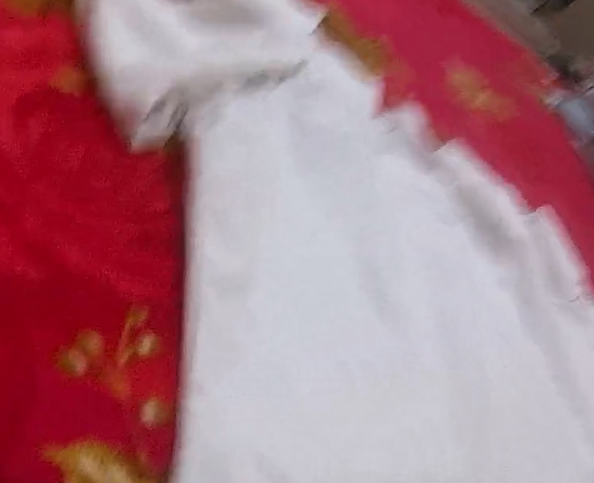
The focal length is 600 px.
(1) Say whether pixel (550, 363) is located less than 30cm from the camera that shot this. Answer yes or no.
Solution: No.
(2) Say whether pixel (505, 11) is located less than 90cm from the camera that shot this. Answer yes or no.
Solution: No.
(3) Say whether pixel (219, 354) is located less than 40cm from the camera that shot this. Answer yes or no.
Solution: Yes.
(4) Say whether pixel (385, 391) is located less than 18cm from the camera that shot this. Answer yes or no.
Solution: No.
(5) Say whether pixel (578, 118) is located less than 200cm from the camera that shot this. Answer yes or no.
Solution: Yes.
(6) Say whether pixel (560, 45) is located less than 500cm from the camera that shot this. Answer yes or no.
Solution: Yes.
